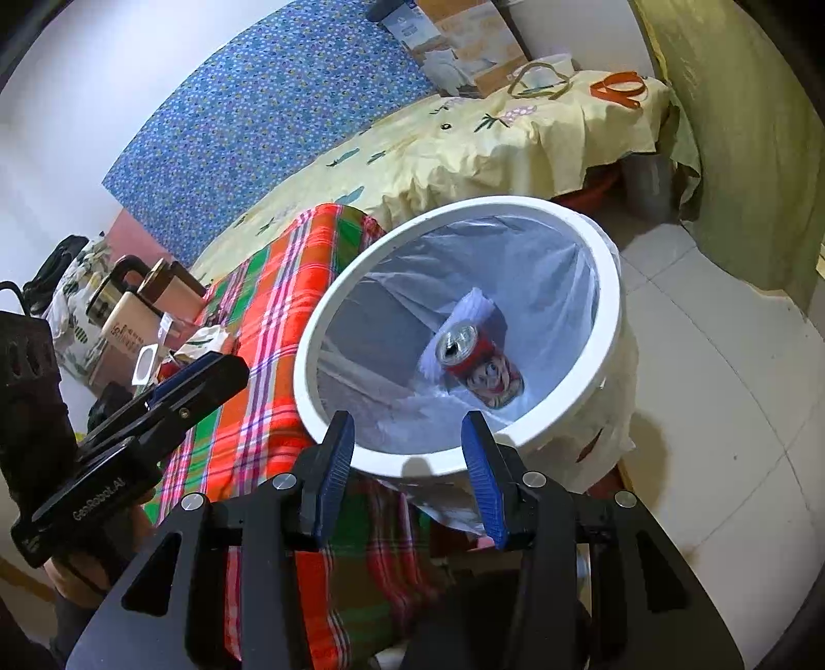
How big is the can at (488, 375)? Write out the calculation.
Real size ≈ 9.3 cm
Opposite edges: (445, 332), (512, 399)
Size in pixels = √((512 − 445)² + (399 − 332)²) = 95 px
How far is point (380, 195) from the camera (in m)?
0.596
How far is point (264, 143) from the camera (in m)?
1.183
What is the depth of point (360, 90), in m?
1.112
